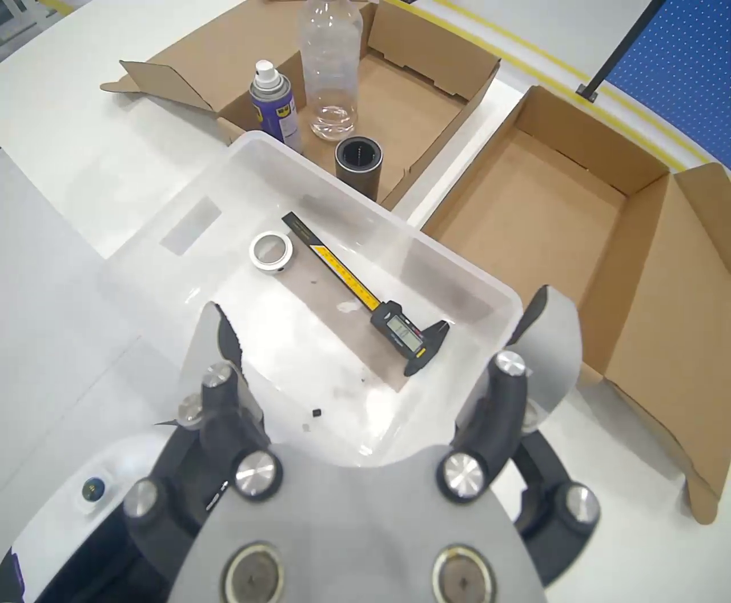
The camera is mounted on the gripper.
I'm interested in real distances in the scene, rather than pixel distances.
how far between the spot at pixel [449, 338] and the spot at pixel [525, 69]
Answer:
About 88.2 inches
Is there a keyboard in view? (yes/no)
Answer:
No
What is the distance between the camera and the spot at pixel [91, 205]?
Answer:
About 12.8 inches
